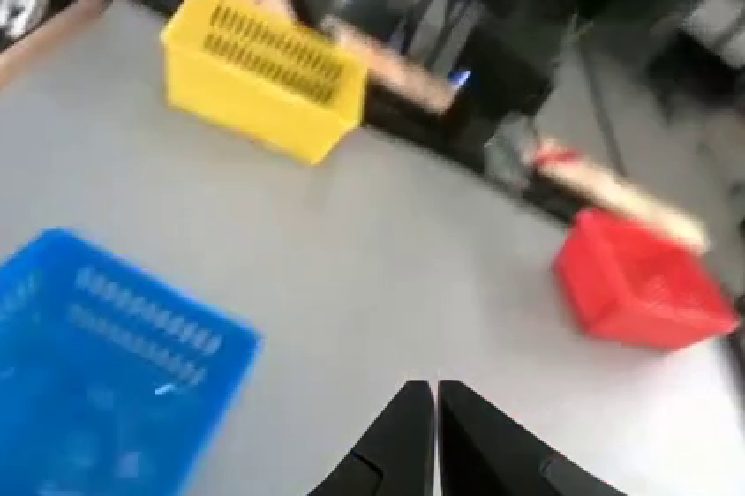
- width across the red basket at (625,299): 15.9 cm
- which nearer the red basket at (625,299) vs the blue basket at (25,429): the blue basket
